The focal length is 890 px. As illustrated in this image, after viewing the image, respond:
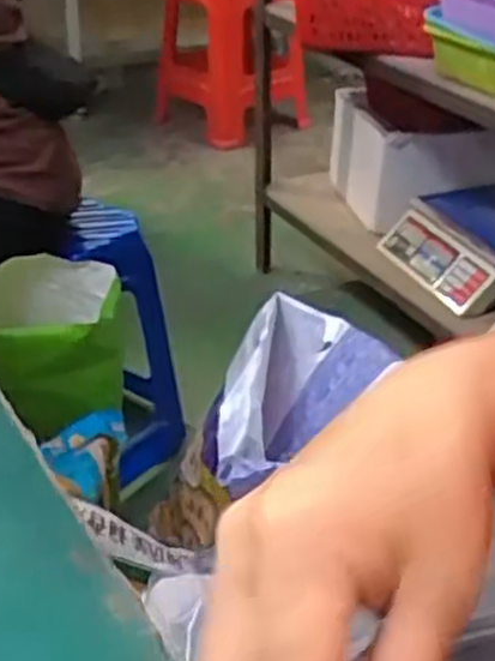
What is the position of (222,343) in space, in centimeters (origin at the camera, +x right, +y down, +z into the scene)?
(-5.3, 2.8, 188.3)

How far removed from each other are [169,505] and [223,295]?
1.02 metres

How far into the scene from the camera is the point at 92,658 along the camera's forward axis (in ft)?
0.93

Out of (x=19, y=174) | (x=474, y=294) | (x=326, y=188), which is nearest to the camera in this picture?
(x=19, y=174)

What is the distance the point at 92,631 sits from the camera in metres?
0.29

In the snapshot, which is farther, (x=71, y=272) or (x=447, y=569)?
(x=71, y=272)

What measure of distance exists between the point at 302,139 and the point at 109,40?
788 millimetres

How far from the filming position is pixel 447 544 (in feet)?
0.76

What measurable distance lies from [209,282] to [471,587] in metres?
1.64

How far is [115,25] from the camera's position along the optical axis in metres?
2.56

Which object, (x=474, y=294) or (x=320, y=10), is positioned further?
(x=474, y=294)

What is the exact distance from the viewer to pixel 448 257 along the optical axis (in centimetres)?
145.6

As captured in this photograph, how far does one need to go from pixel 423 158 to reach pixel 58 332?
1.06 metres

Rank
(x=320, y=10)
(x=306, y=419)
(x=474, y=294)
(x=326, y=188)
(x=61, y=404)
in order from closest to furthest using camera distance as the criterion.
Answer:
(x=61, y=404) < (x=306, y=419) < (x=320, y=10) < (x=474, y=294) < (x=326, y=188)

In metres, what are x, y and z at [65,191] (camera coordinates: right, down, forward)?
(-0.222, -0.169, 1.096)

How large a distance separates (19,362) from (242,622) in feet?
1.46

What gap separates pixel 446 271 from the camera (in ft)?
4.73

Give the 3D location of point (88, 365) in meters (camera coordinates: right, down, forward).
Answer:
(-0.119, 0.026, 0.664)

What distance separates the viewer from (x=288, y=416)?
0.83m

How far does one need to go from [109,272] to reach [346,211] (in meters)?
1.04

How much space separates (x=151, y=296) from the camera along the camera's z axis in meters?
1.37

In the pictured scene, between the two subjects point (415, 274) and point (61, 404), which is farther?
point (415, 274)

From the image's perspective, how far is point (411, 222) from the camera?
5.051 ft
